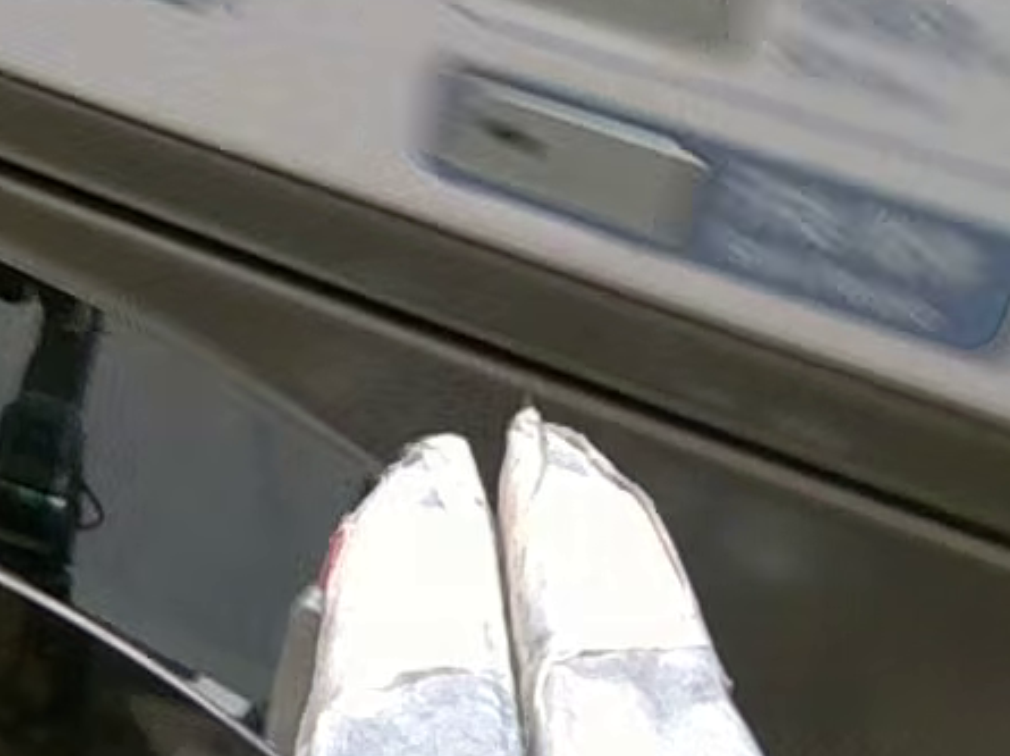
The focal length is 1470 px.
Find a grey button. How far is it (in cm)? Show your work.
Position in the image: (573, 160)
Edge pixels: (446, 118), (695, 202)
Apparent size = √((695 − 446)² + (202 − 118)²) = 263 px
True size ≈ 2.9 cm
Depth = focal length × true size ÷ apparent size = 1470 × 2.9 ÷ 263 = 16.2 cm
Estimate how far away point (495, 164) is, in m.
0.164
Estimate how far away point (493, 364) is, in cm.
17.6
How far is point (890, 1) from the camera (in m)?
0.137
